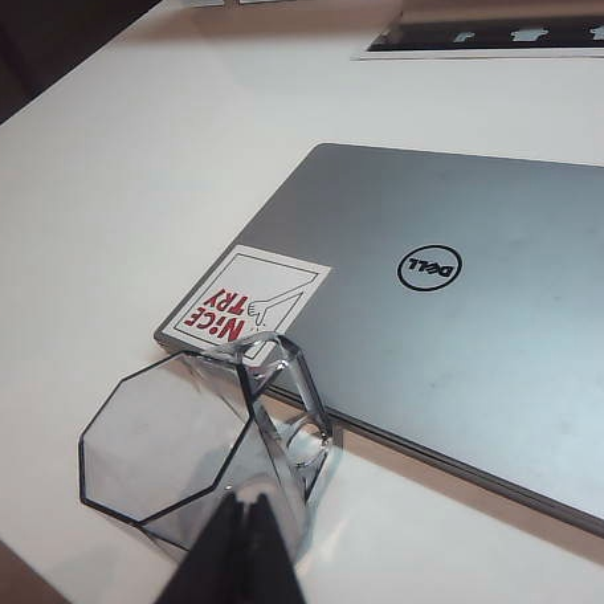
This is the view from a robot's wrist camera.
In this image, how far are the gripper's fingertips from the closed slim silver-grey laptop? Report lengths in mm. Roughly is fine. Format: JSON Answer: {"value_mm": 265}
